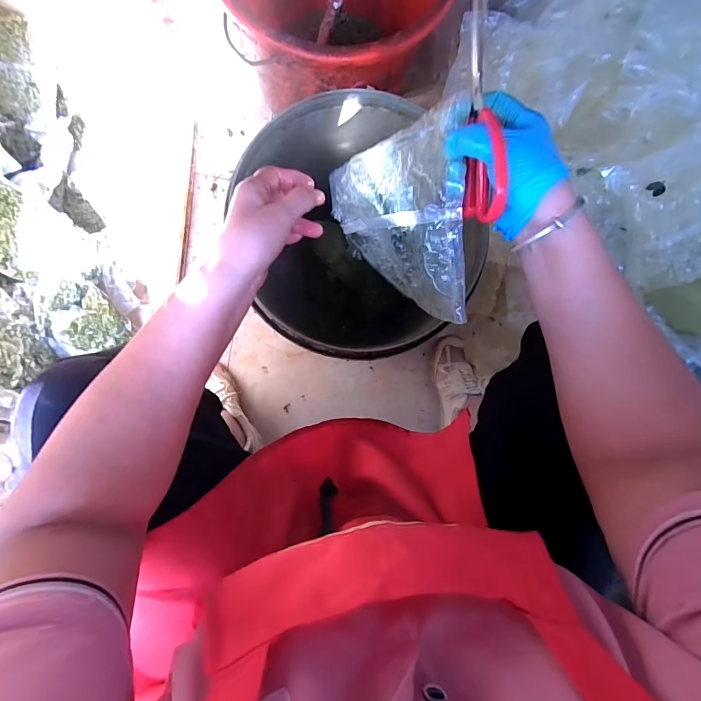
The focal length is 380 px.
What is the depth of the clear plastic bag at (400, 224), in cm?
39.6
